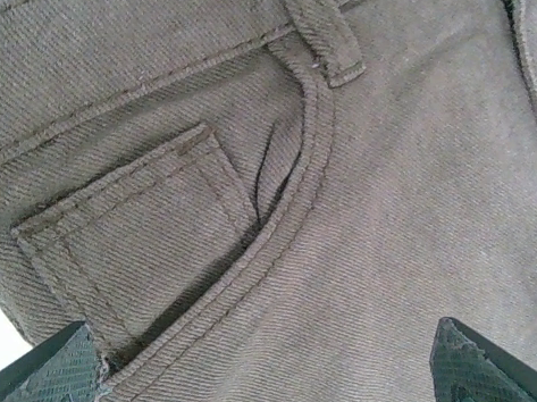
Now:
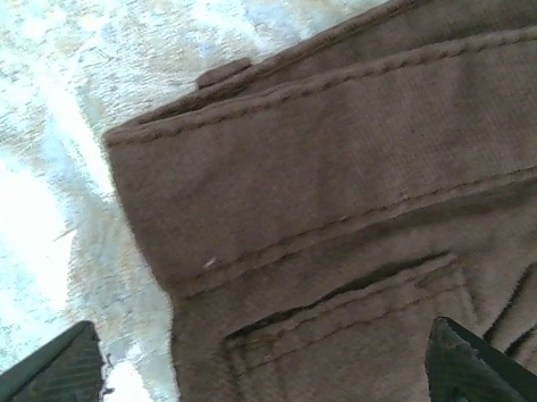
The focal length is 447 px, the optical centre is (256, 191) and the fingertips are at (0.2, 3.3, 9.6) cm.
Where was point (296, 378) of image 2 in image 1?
[87, 252]
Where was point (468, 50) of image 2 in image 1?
out of view
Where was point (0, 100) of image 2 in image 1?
out of view
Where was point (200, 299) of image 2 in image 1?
out of view
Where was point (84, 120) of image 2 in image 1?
out of view
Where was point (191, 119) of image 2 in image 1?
out of view
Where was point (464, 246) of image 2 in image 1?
[211, 115]
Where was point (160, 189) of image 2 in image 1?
out of view
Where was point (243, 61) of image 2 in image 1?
out of view
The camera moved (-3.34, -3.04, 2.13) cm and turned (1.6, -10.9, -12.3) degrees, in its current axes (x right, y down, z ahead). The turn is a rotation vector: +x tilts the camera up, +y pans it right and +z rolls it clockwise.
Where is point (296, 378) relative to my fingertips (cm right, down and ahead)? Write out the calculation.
Same point in image 1: (87, 252)
Lens distortion: small
With the camera's turn undone = (87, 252) rotated by (-1.6, 10.9, 12.3) degrees = (168, 234)
Disparity in y = 234 - 378 = -144 px
Pixels from centre = 234 - 191 = 43 px
Depth = (focal length × move down - pixels from centre × move ahead) / disparity = (447 × (-3.04) - 43 × 2.13) / (-144) = (-1358.88 - 91.59) / (-144) = -1450.47 / (-144) = 10.1 cm
Right of the camera = (x - centre x) × depth / focal length = (296 - 256) × 10.1 / 447 = 0.9 cm
Down from the camera = (y - centre y) × depth / focal length = (378 - 191) × 10.1 / 447 = 4.2 cm
Offset = (right, down, depth) - fingertips = (0.9, 4.2, 10.1) - (0.2, 3.3, 9.6) = (0.7, 0.9, 0.5) cm
If I closed now, would that point be between the fingertips? maybe
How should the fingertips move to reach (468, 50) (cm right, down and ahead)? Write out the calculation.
Same point in image 1: out of view, so can't triangulate
Depth by eye ≈ 9.6 cm
Right of the camera = (x - centre x) × depth / focal length = (468 - 256) × 9.6 / 447 = 4.6 cm
Down from the camera = (y - centre y) × depth / focal length = (50 - 191) × 9.6 / 447 = -3.0 cm
Offset = (right, down, depth) - fingertips = (4.6, -3.0, 9.6) - (0.2, 3.3, 9.6) = (4.4, -6.3, 0.0) cm
If I closed now, would that point be between the fingertips? no
